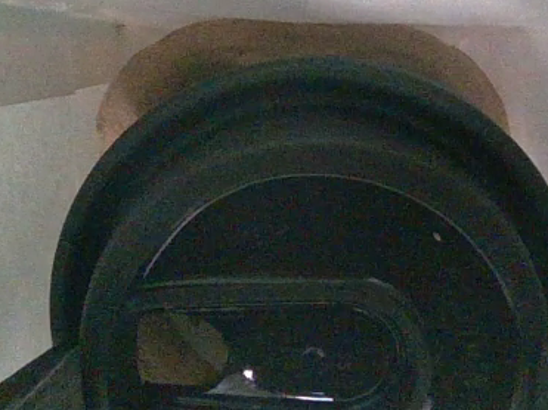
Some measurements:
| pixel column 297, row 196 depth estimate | 3.0 inches |
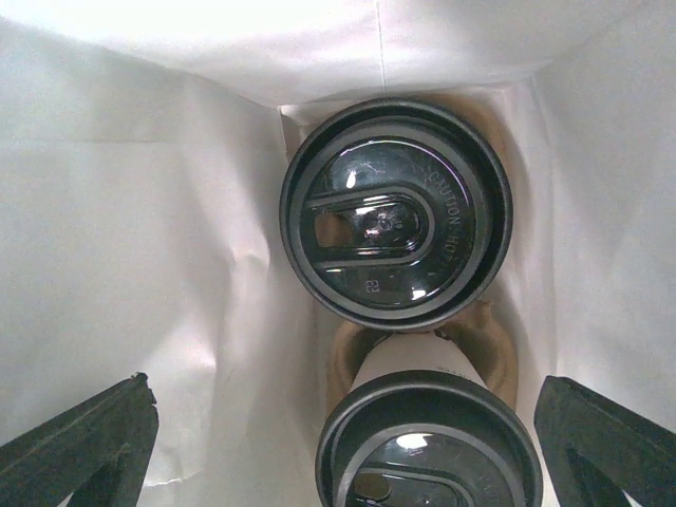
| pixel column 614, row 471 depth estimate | 2.7 inches |
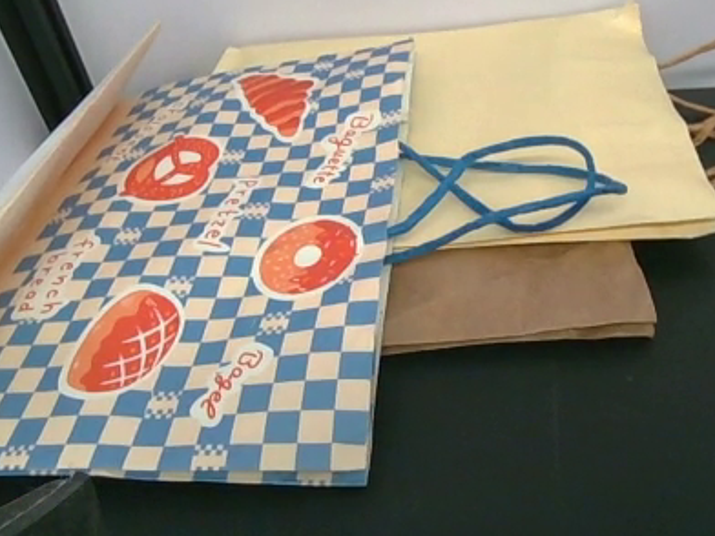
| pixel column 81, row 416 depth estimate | 10.4 inches |
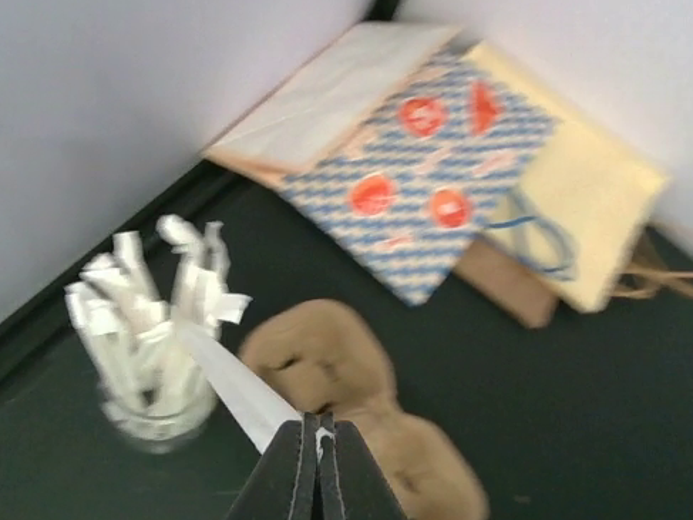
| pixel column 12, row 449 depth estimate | 15.2 inches |
